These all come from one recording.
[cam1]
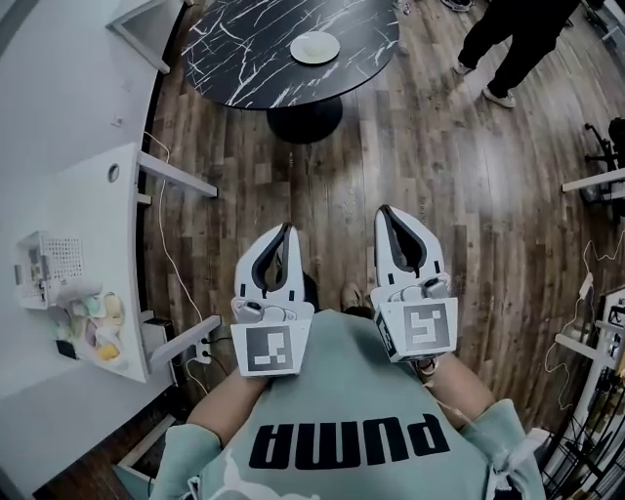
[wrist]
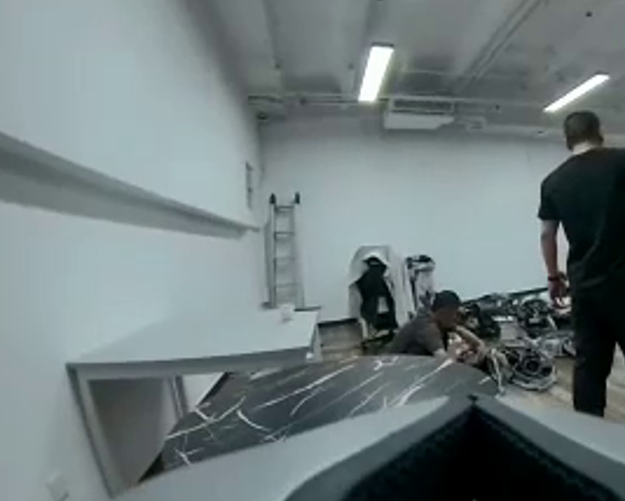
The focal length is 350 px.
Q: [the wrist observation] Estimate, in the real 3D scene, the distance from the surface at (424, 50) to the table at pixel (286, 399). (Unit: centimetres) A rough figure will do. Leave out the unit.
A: 372
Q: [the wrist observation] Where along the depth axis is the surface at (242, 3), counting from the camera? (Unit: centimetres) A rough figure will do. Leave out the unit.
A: 272
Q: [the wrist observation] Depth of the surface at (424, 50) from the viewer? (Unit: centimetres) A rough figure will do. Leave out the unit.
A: 340
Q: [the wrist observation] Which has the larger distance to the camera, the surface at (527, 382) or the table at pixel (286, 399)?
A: surface at (527, 382)
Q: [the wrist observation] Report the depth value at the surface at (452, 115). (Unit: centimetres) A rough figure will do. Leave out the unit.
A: 443
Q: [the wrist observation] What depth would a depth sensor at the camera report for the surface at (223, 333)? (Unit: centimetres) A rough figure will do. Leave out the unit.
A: 191
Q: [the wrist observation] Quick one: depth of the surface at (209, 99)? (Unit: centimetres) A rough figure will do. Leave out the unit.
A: 268
